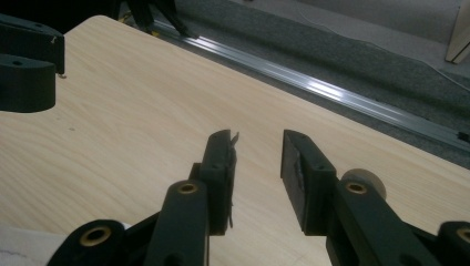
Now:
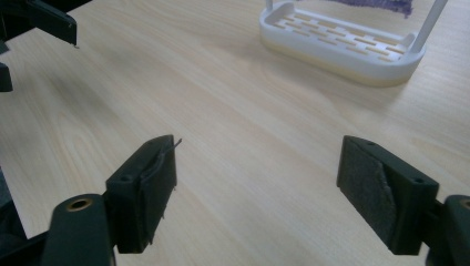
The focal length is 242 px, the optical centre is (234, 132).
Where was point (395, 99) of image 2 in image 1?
out of view
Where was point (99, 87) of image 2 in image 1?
out of view
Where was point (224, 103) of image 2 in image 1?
out of view
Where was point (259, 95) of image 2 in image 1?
out of view
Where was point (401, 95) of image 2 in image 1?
out of view
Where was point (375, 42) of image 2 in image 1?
out of view
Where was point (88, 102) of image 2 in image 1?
out of view
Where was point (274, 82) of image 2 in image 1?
out of view
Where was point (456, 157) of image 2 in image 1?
out of view
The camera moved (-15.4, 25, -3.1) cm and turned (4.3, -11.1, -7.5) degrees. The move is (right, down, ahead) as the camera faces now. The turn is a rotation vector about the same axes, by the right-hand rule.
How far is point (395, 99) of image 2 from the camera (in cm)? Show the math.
Match in image 1: out of view, so can't triangulate
Estimated depth ≈ 21.1 cm
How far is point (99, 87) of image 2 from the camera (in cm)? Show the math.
Match in image 1: out of view, so can't triangulate
Estimated depth ≈ 27.9 cm
